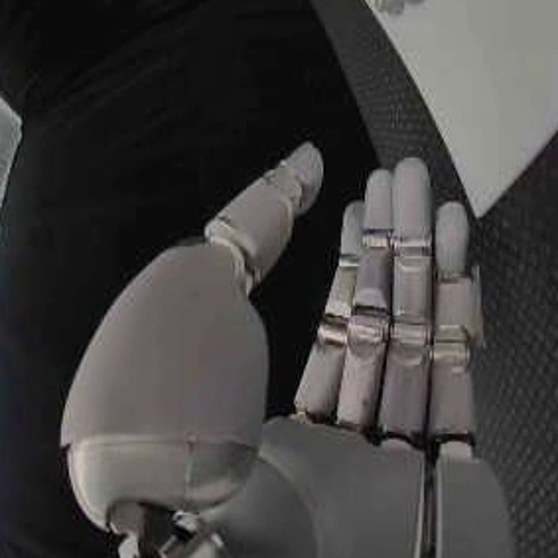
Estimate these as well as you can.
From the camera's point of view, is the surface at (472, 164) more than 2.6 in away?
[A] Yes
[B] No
[A]
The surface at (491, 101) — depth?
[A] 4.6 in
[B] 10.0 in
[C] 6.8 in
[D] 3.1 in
[A]
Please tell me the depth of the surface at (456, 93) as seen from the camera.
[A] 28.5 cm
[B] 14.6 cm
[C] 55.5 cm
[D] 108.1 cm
[B]
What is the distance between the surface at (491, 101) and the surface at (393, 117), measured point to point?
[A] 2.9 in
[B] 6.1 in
[B]
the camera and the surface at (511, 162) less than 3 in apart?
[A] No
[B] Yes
[A]
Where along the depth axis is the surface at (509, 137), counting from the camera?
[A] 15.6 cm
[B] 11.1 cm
[B]
